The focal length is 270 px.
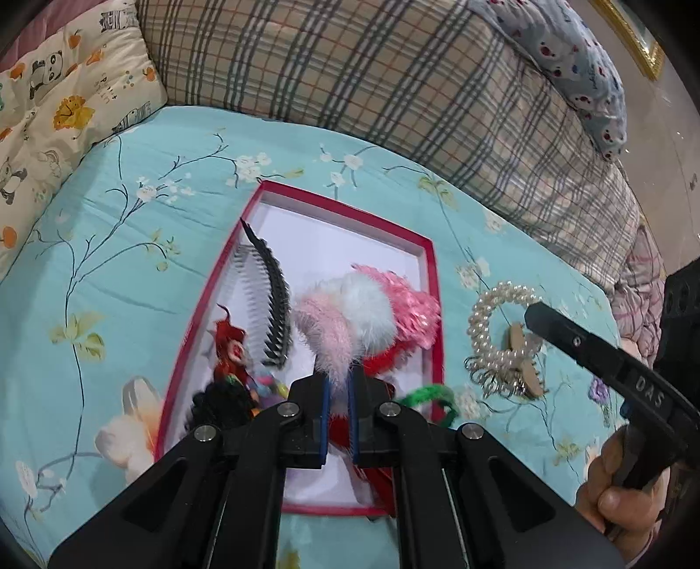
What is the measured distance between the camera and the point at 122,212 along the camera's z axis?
215 millimetres

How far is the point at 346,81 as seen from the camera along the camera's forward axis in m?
0.298

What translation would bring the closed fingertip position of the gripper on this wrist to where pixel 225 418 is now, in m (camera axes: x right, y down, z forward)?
(-0.066, 0.042, 0.006)

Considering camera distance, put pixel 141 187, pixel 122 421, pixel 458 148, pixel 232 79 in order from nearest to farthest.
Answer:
pixel 122 421 → pixel 141 187 → pixel 232 79 → pixel 458 148

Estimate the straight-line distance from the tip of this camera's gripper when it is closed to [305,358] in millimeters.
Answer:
92

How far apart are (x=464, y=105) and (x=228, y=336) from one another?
42.1 centimetres

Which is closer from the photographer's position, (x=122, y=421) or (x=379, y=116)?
(x=122, y=421)

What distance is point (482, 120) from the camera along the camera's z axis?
315mm

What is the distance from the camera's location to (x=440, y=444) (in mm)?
63

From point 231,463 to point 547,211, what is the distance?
0.644 m

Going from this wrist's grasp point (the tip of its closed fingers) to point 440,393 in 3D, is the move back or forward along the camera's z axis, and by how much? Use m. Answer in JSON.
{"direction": "forward", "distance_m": 0.058}

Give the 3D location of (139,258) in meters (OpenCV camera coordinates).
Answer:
(-0.186, -0.027, 0.205)

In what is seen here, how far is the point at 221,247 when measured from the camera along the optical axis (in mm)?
242

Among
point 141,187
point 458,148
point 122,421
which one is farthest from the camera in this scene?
point 458,148

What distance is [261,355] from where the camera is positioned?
20.4 centimetres

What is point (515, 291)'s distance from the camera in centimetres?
14.7

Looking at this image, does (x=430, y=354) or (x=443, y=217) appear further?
(x=443, y=217)

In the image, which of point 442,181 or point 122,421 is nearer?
point 122,421

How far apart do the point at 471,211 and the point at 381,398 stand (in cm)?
40.4

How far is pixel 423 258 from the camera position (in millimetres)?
314

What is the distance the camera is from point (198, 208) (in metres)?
0.250

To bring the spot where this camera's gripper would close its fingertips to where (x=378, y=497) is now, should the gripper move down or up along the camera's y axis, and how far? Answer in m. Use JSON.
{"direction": "down", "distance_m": 0.131}

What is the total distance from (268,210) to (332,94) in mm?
207

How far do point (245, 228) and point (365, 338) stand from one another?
0.173 m

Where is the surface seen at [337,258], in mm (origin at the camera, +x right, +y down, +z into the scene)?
(1, -31, 281)

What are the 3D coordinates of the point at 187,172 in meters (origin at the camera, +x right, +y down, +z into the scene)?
(-0.174, -0.134, 0.260)

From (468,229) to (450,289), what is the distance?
117 mm
